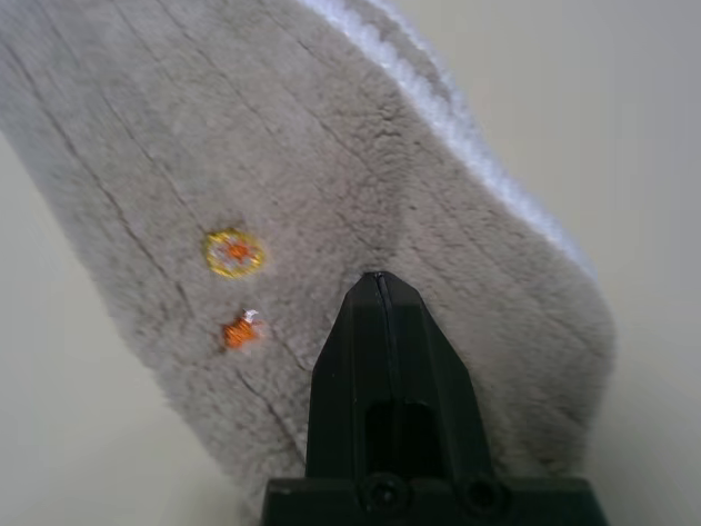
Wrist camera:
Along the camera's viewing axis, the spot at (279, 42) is 142 millimeters out.
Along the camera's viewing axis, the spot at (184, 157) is 132 millimeters out.
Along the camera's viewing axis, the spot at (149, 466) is 132 millimeters out.
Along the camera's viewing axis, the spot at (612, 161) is 155 millimeters out.
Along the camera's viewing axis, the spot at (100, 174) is 131 millimeters out.
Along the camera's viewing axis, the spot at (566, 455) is 120 millimeters out.
